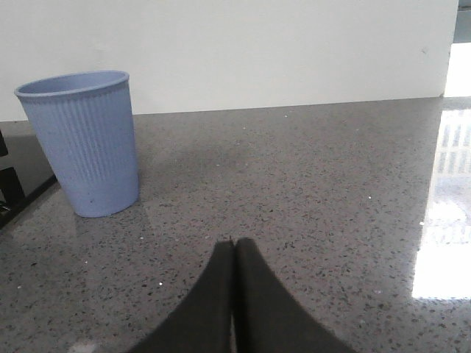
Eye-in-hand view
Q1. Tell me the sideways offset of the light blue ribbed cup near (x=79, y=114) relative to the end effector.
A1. Left by 11.0 centimetres

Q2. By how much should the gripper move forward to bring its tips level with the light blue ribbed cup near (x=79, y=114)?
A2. 15.5 centimetres

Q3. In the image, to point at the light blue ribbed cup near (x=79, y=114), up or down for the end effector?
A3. Up

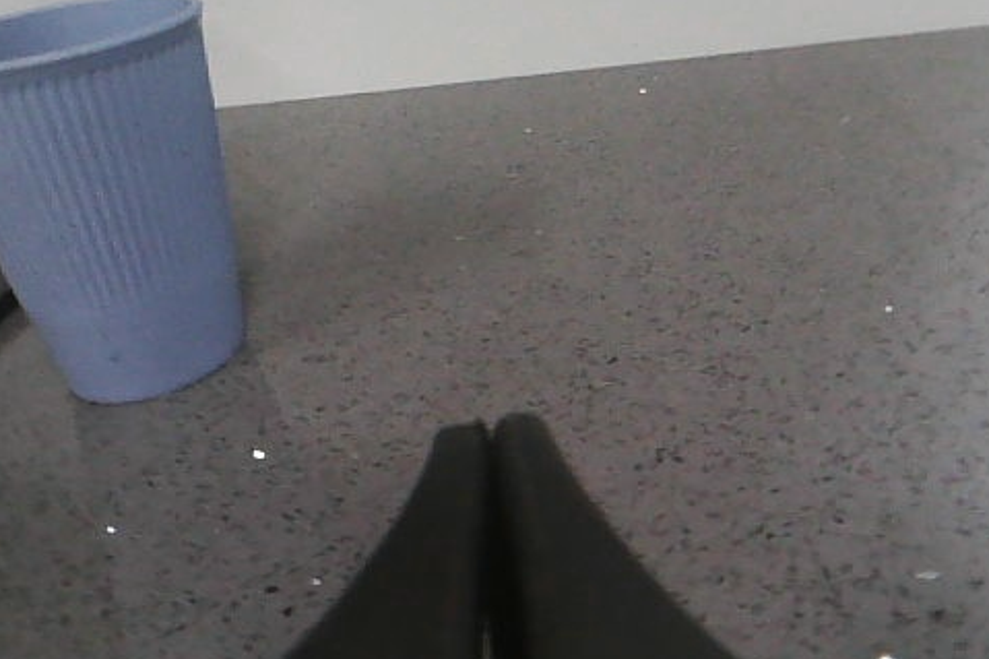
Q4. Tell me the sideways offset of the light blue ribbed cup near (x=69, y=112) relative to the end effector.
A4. Left by 10.8 centimetres

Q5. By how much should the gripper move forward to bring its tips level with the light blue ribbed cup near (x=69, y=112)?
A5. 15.6 centimetres

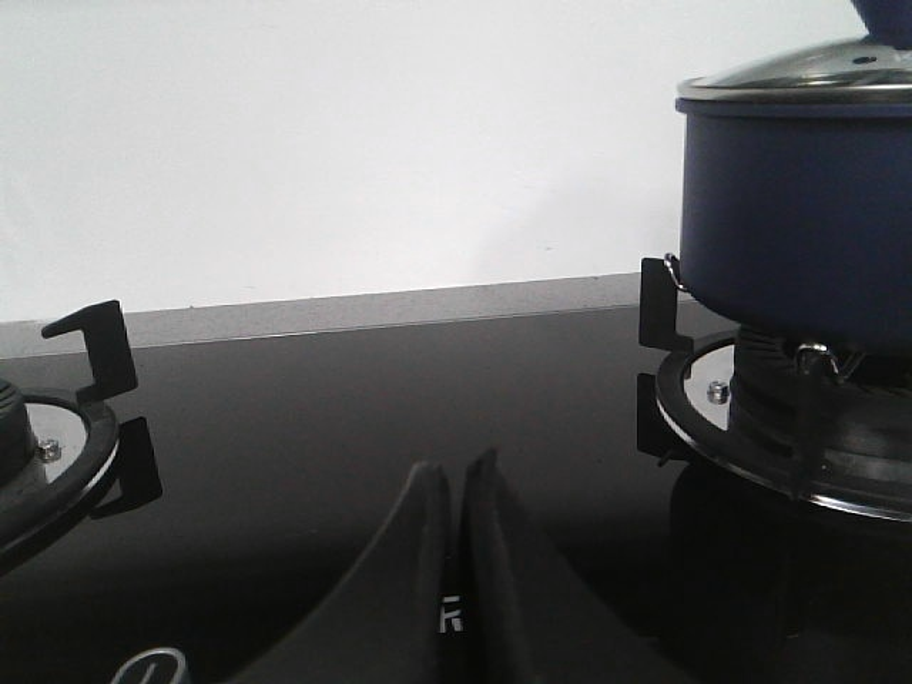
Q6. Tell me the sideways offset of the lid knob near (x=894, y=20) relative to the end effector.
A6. Right by 16.8 centimetres

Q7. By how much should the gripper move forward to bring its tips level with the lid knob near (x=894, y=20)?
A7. 18.9 centimetres

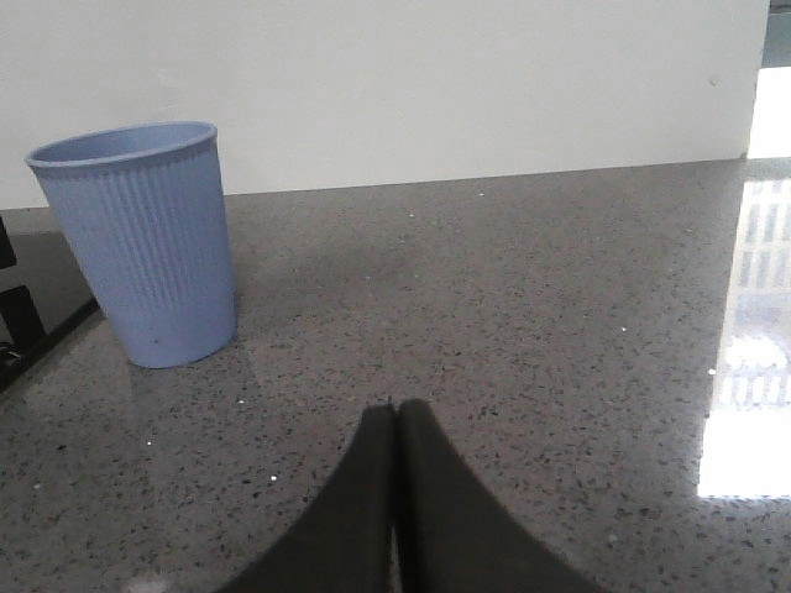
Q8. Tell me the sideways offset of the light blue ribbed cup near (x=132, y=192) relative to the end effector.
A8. Left by 11.0 centimetres

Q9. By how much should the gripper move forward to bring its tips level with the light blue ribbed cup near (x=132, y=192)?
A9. 15.5 centimetres

